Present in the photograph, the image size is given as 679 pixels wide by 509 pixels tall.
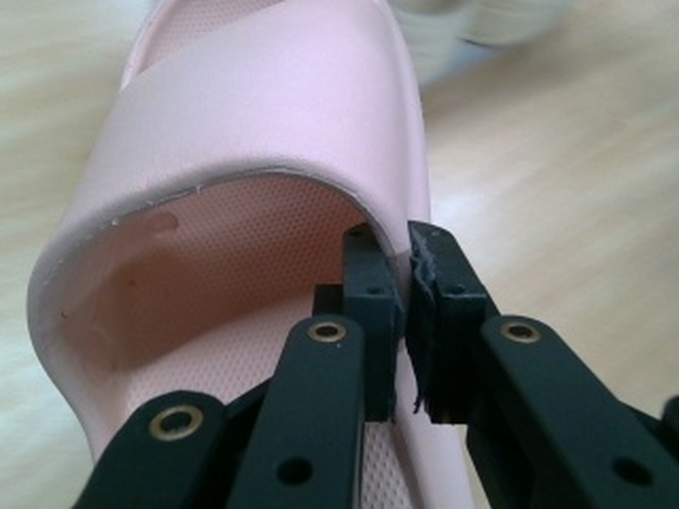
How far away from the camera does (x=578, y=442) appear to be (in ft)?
0.168

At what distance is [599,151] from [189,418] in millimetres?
307

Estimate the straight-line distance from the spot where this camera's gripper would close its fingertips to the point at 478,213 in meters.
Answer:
0.154

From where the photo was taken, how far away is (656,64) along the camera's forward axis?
33.6 cm

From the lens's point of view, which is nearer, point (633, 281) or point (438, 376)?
point (438, 376)

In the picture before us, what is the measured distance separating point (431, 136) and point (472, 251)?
0.238 ft

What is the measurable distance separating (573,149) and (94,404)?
28.7 centimetres

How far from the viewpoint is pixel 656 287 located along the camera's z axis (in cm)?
25.7

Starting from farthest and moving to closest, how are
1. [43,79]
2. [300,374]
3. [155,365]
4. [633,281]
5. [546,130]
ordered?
[546,130] → [633,281] → [43,79] → [155,365] → [300,374]

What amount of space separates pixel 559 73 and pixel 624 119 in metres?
0.054

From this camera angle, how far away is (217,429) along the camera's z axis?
0.057 m

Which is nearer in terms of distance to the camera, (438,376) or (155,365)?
(438,376)

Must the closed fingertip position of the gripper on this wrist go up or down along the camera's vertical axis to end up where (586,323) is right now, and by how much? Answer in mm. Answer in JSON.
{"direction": "down", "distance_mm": 30}

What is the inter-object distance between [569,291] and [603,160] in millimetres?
101

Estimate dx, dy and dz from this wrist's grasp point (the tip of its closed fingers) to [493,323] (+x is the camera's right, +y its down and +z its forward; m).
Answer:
(0.013, 0.005, -0.038)

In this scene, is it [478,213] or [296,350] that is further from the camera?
[478,213]

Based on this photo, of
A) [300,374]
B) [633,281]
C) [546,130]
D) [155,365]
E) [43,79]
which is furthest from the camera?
[546,130]

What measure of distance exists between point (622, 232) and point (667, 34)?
0.668 ft

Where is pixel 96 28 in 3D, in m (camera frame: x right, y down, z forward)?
(-0.129, -0.120, 0.243)

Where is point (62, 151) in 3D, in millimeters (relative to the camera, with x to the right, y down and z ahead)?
(-128, -48, 213)

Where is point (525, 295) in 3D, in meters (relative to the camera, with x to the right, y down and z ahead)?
(0.096, 0.021, 0.236)

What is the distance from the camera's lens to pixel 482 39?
0.273 m

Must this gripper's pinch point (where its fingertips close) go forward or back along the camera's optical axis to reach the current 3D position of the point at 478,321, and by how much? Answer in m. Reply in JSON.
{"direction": "back", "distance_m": 0.035}

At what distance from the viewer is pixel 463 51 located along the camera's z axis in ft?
0.968

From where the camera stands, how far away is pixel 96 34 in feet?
0.792

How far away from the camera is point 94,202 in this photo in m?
0.087

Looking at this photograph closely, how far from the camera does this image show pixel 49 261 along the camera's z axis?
88 mm
